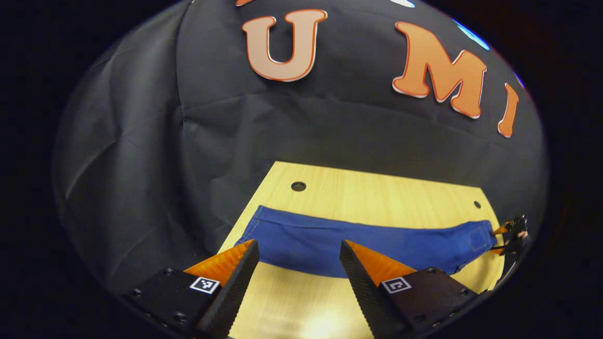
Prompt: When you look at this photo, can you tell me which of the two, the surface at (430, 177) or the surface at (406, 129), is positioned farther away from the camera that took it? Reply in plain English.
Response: The more distant is the surface at (430, 177).

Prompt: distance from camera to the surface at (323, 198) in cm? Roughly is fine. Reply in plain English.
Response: Approximately 50 cm.

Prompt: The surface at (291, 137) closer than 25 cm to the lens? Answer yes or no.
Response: No.

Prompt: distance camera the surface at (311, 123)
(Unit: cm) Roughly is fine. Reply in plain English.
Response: 50 cm from the camera.

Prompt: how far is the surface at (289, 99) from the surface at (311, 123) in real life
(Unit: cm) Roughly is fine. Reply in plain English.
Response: About 11 cm.

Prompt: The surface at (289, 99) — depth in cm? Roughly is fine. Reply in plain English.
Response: Somewhere near 45 cm.

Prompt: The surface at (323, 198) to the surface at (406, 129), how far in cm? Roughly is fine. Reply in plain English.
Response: roughly 38 cm

